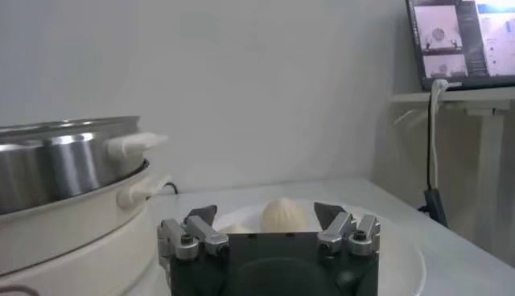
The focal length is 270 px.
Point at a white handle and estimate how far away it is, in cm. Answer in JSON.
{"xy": [127, 146], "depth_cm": 30.6}
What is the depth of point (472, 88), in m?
0.662
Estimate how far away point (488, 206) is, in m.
0.591
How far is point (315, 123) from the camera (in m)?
0.725
